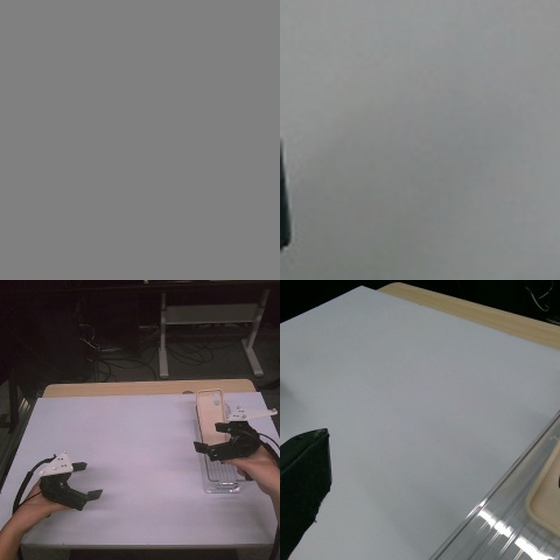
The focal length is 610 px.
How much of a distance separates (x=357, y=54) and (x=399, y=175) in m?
0.048

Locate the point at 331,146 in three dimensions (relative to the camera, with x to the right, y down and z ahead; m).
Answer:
(-0.025, 0.002, 0.188)

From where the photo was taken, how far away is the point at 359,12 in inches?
8.56

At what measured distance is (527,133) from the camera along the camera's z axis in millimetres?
188

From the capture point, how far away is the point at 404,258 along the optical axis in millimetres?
168

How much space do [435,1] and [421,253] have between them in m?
0.096

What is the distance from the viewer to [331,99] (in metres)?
0.197

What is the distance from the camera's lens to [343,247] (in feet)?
0.559

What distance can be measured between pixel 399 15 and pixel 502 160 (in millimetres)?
69

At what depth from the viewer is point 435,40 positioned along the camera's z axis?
0.210 metres

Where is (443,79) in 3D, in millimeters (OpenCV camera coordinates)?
(8, -20, 200)

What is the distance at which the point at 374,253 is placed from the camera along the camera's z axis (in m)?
0.169

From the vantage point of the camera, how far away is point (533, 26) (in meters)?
0.213

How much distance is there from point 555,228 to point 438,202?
3.4 centimetres

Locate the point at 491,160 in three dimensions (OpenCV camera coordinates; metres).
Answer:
(0.022, 0.006, 0.183)

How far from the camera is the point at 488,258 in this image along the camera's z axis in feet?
0.546
